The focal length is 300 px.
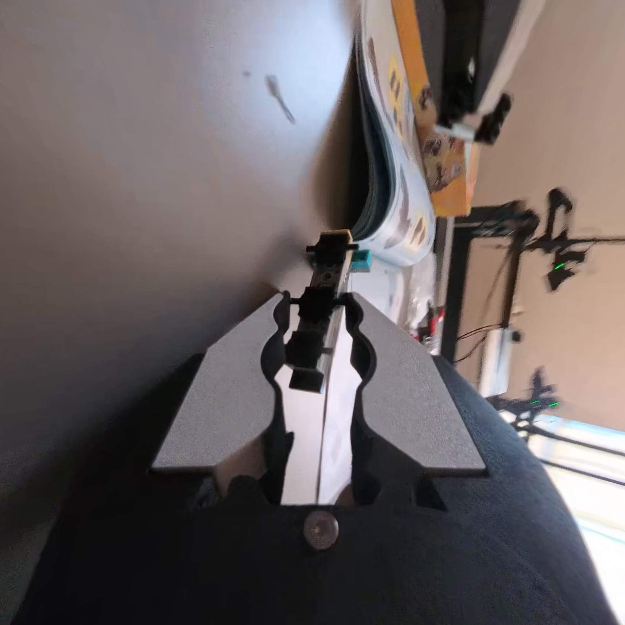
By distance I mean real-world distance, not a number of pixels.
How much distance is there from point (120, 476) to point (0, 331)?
44mm

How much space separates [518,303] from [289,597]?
2.697 metres

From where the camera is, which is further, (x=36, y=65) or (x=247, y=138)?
(x=247, y=138)

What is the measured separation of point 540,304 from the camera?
2165mm

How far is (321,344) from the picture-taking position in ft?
0.435

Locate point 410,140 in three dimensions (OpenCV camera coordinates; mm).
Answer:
(97, -168, 299)

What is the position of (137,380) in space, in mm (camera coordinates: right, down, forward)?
(-56, 22, 97)

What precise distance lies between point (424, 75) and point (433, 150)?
0.081 metres

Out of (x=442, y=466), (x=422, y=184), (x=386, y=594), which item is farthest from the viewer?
(x=422, y=184)

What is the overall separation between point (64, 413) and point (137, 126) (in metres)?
0.083

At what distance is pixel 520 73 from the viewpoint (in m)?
2.107

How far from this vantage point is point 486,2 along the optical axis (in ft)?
0.282

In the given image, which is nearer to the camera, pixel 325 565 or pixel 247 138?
pixel 325 565

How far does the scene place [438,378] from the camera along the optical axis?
0.281 feet

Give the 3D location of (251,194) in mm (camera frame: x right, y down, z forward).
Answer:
(-26, -50, 132)

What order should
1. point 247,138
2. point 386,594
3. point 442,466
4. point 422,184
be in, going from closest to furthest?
point 386,594 < point 442,466 < point 247,138 < point 422,184

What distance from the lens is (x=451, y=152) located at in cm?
33.0

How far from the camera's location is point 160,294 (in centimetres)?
10.1

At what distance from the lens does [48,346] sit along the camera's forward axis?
0.254ft

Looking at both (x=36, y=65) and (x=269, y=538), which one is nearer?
(x=269, y=538)

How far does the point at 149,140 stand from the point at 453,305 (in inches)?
90.29

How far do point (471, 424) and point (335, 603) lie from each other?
5.0 cm

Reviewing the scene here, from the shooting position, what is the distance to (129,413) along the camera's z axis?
0.313 feet
